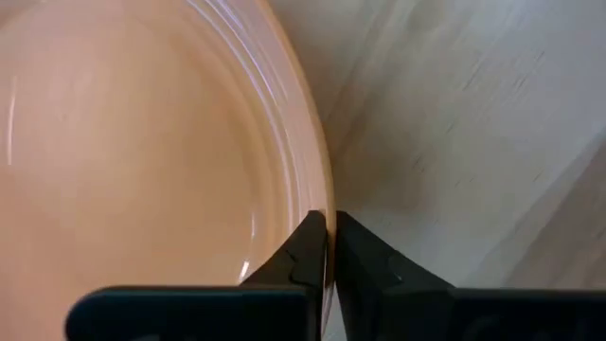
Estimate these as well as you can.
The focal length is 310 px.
Looking at this photo, is the point at (x=314, y=269) farther from the camera than the point at (x=501, y=44)? Yes or no? Answer: No
Who's closer to the camera, the point at (x=276, y=271) or the point at (x=416, y=225)? Answer: The point at (x=276, y=271)
I'd like the distance from the camera to the point at (x=75, y=38). A rough figure will do. Answer: 12 cm
Depth check: which is nearer the camera, the point at (x=121, y=223) or the point at (x=409, y=142)? Answer: The point at (x=409, y=142)
The point at (x=121, y=223) to the point at (x=314, y=269), how far? A rough figure will do. Answer: 11 cm
What's the distance between the point at (x=501, y=44) and the point at (x=416, y=225)? A rough figure will do. Answer: 7 cm
